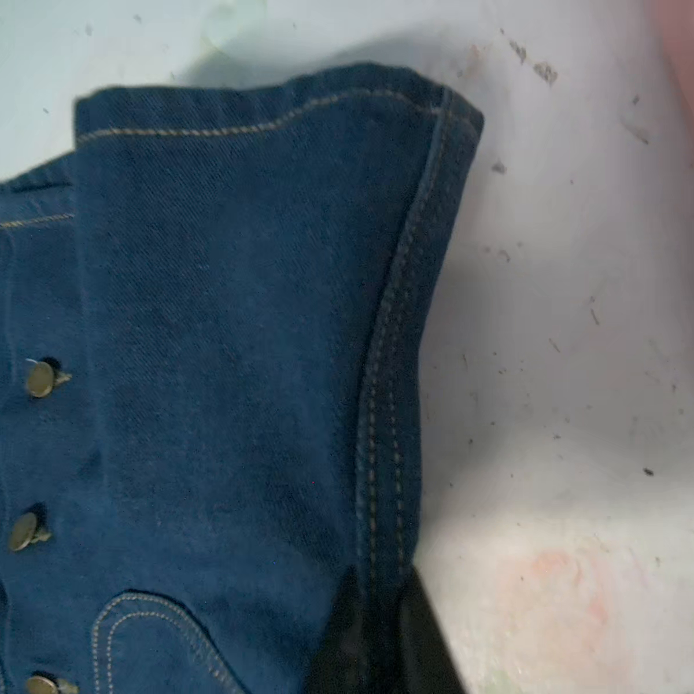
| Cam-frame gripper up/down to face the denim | up |
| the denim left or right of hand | left |
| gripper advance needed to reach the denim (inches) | 2.3 |
